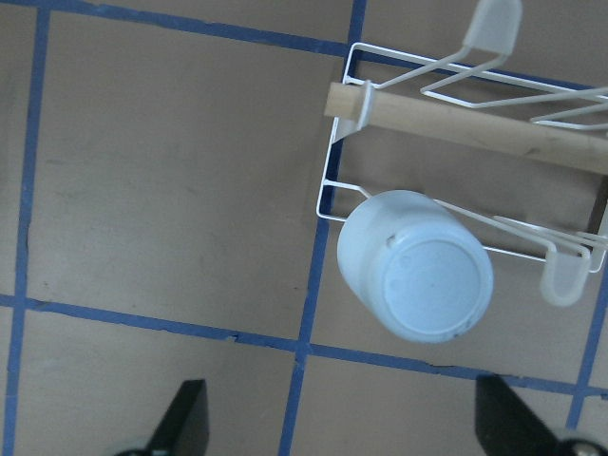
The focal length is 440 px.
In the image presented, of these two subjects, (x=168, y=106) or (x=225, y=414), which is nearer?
(x=168, y=106)

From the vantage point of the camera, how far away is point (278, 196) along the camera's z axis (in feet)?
1.16

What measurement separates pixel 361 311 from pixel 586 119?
0.23 meters

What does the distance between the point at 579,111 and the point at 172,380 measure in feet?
1.29

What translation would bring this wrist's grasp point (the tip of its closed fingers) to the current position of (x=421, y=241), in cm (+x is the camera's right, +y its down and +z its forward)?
(3.9, -5.2, 3.5)

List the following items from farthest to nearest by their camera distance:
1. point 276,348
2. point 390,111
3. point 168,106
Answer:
point 276,348 > point 168,106 > point 390,111

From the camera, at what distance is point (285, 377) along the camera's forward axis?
1.221 ft

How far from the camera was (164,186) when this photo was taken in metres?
0.35

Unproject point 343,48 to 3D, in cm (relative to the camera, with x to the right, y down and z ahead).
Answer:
(2.8, -13.7, 33.7)

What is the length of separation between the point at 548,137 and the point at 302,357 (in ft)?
0.86

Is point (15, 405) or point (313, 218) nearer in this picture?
point (313, 218)

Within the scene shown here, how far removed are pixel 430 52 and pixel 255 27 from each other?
0.14 meters

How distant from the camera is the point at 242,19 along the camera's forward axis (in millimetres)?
335

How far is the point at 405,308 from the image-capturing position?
0.20 m

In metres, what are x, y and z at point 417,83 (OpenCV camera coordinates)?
(0.085, -0.111, 0.338)

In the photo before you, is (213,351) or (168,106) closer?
(168,106)

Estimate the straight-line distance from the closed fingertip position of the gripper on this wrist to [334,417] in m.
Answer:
0.24

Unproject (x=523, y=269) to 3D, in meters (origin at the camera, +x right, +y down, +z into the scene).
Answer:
(0.177, 0.033, 0.358)

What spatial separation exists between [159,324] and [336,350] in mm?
149

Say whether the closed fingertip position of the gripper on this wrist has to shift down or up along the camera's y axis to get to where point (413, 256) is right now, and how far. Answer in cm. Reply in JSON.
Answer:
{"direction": "up", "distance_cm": 4.5}

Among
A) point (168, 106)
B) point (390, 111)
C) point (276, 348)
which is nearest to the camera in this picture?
point (390, 111)

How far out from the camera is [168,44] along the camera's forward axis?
1.107 ft

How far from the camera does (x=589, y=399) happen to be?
0.37 meters

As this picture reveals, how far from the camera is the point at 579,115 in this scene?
340 millimetres

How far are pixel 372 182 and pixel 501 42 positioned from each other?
17.2 centimetres

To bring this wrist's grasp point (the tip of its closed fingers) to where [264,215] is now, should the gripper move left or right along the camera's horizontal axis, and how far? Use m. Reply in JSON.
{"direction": "left", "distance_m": 0.045}

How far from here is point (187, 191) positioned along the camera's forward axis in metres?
0.35
